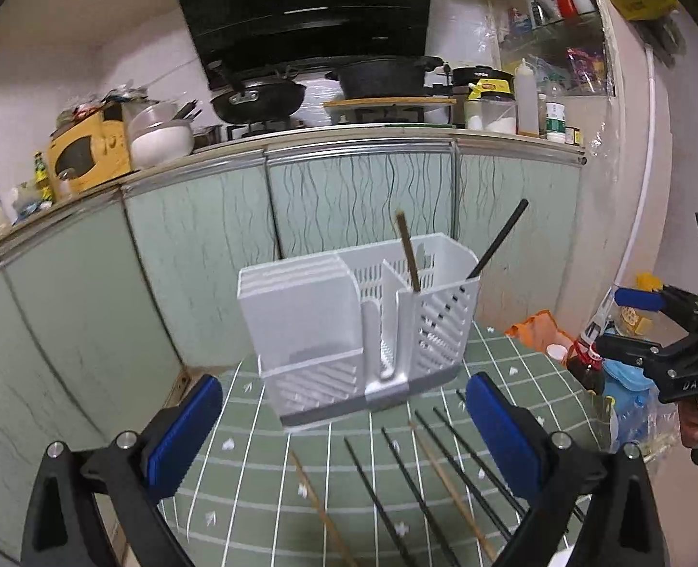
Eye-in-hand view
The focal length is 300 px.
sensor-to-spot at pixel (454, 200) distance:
671 millimetres
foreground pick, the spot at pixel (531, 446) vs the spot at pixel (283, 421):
The spot at pixel (531, 446)
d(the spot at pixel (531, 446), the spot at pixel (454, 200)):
691 millimetres
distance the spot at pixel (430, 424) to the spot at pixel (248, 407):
231 millimetres
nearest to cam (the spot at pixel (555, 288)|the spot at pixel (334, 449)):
The spot at pixel (334, 449)
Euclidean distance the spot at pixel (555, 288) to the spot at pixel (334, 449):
876 millimetres
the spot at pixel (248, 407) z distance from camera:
348 millimetres
